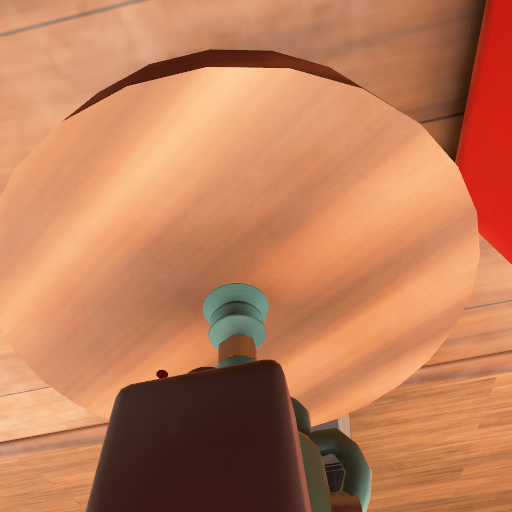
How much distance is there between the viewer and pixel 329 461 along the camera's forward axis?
1.144 metres

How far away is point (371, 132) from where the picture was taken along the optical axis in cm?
9.9

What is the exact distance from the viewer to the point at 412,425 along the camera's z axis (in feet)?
5.122

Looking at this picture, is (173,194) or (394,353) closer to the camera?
(173,194)

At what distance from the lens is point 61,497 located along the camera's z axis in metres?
1.734

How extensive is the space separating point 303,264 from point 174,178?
5.2 cm

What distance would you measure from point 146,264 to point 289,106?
67 mm

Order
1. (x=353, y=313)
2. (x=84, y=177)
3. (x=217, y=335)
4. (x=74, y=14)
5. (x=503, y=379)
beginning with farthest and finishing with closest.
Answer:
1. (x=503, y=379)
2. (x=74, y=14)
3. (x=353, y=313)
4. (x=217, y=335)
5. (x=84, y=177)

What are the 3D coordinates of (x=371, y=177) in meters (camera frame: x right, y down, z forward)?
(0.035, -0.024, 0.107)

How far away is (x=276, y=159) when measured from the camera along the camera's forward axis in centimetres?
10.1

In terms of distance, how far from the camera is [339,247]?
12.2 cm

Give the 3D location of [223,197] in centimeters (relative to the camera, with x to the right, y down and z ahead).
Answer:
(-1.0, -1.8, 10.7)

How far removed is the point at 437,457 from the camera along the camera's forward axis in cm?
177.7

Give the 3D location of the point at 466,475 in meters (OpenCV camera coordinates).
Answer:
(1.147, 1.196, 1.943)

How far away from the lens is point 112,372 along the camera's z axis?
150mm

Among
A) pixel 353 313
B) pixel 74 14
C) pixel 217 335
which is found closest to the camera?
pixel 217 335

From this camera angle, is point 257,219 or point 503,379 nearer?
point 257,219

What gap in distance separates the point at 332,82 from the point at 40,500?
2.318m

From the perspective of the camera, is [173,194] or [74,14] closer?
[173,194]

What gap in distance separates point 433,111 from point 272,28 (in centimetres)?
16.6

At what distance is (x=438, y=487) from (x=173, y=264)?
8.320 ft

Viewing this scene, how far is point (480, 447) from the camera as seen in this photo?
1.745 metres

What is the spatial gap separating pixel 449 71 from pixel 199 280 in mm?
316
